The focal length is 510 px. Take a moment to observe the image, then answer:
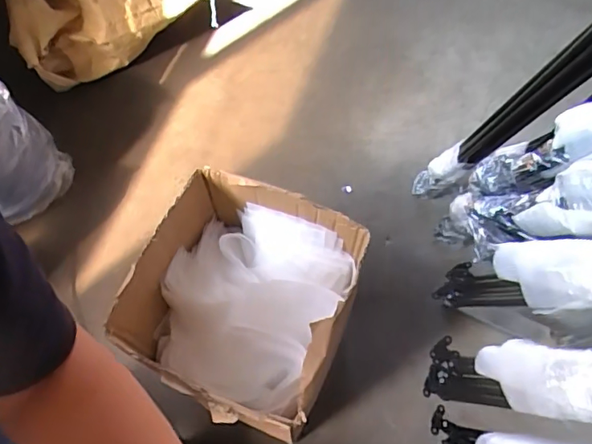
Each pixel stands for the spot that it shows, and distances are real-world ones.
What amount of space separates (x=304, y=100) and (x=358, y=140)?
0.197 m

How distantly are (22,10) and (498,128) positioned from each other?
118.4cm

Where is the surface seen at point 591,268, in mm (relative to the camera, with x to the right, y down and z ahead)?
(260, 40, 475)

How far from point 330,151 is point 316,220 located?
0.654 meters

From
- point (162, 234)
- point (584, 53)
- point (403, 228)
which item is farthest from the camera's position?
point (403, 228)

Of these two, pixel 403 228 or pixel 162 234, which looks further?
pixel 403 228

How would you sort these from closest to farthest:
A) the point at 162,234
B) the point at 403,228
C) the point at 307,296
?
the point at 162,234
the point at 307,296
the point at 403,228

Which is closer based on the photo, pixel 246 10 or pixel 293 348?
pixel 293 348

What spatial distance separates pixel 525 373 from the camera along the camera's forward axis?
485 mm

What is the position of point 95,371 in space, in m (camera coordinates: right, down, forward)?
(-0.124, 0.091, 0.310)

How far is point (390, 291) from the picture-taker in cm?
133.1

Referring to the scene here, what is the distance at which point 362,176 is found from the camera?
141.7cm

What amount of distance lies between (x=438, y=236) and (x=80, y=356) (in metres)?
1.100

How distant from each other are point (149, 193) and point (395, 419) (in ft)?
2.766

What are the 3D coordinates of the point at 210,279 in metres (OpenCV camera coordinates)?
(-0.146, 0.096, 0.860)

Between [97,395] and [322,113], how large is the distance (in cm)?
125.3

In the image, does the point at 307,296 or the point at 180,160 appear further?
the point at 180,160

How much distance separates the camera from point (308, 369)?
65.3cm

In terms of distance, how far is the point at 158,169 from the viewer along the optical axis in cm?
138.9

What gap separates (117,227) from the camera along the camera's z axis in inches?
56.89

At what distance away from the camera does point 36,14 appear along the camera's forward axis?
1239 mm

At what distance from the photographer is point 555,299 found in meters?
0.500

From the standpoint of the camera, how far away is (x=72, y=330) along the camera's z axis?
0.328m
